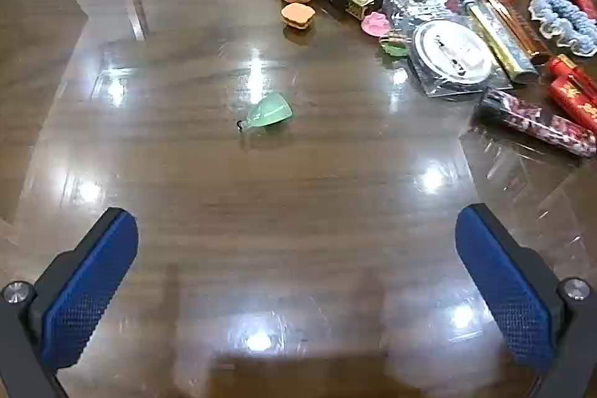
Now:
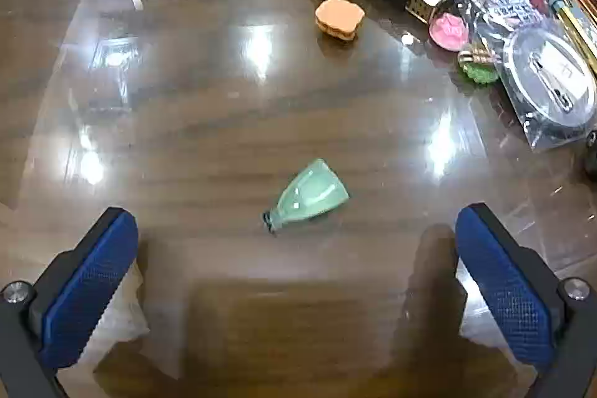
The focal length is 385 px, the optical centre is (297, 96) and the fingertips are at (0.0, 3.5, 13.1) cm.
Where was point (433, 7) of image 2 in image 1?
[363, 7]
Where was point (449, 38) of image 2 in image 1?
[373, 27]
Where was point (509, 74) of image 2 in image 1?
[415, 49]
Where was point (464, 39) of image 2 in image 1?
[385, 28]
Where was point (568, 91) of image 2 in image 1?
[464, 60]
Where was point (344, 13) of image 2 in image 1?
[301, 12]
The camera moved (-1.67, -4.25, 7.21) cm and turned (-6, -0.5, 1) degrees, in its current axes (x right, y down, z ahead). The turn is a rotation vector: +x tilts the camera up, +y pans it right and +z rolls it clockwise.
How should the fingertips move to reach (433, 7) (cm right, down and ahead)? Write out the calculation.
Match in image 1: (363, 7)
Lens distortion: too large to triangulate
Depth by eye ≈ 15.7 cm
Right of the camera ≈ 5.9 cm
Down from the camera ≈ -3.9 cm
From the fingertips = (right, down, depth) - fingertips = (5.9, -3.9, 15.7) - (0.0, 3.5, 13.1) = (5.9, -7.4, 2.6) cm
Is that point where the fingertips would close? no
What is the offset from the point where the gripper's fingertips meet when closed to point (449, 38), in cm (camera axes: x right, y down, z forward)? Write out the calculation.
Match in image 1: (373, 27)
Lens distortion: too large to triangulate
Depth by eye ≈ 15.6 cm
Right of the camera ≈ 6.6 cm
Down from the camera ≈ -2.5 cm
From the fingertips = (right, down, depth) - fingertips = (6.6, -2.5, 15.6) - (0.0, 3.5, 13.1) = (6.6, -6.0, 2.5) cm
Is that point where the fingertips would close? no
